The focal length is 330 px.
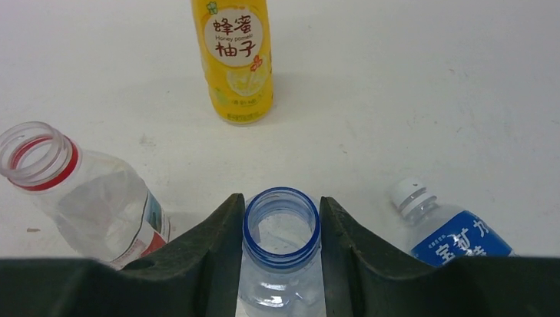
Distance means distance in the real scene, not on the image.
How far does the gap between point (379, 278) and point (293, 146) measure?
29.0 cm

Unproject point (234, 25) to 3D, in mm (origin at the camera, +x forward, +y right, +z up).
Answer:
(254, -34, 101)

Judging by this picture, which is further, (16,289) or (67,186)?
(67,186)

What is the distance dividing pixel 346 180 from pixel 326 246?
0.21 m

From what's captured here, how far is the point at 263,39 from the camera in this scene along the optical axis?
0.919ft

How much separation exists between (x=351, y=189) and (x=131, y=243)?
196 millimetres

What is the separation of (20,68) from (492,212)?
1.802 feet

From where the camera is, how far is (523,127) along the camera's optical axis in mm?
347

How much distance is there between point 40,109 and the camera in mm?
380

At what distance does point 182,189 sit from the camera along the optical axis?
0.33 m

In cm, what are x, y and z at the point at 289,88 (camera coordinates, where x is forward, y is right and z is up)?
(38.1, 1.2, 8.0)

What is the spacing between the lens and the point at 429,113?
35.9cm

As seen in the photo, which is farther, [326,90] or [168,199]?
[326,90]

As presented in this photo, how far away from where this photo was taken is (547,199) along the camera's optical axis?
1.012ft

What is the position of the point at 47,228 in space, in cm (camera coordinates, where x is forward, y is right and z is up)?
(31.4, -21.8, -6.5)

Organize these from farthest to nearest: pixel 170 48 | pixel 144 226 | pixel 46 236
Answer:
pixel 170 48 > pixel 46 236 > pixel 144 226

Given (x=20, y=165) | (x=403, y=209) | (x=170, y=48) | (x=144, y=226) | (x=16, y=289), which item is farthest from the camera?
(x=170, y=48)

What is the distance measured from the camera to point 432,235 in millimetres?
250

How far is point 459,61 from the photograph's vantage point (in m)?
0.39

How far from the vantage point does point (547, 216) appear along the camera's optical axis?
0.30 meters

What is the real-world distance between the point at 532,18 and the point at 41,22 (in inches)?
25.42

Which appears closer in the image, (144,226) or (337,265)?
(337,265)

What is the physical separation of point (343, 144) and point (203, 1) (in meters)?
0.19
